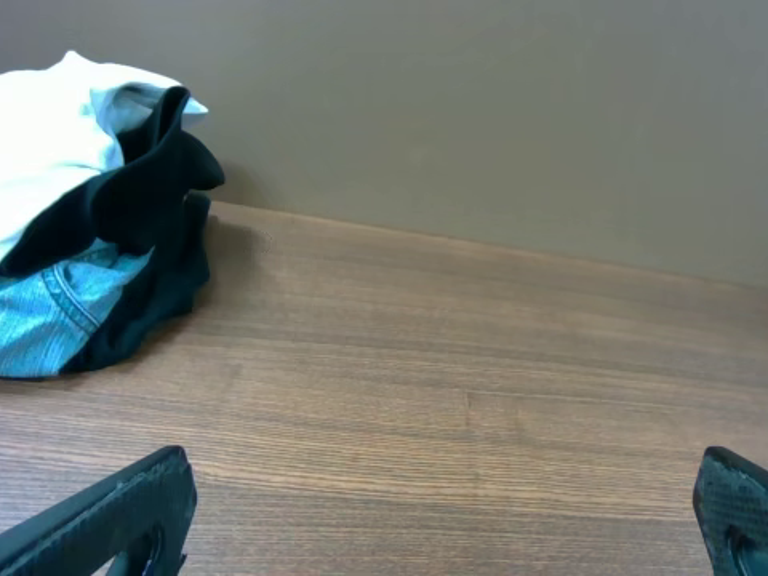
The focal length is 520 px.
Query: Is the dark garment at (x=119, y=208) still farther away than 50 centimeters along the line the tool tip is pointing? Reply YES or NO.
Result: NO
Query: Give the lateral move that would center the gripper on the dark garment at (x=119, y=208). I need it in centimetres. Reply in plain English.
Result: 22.9 centimeters to the left or so.
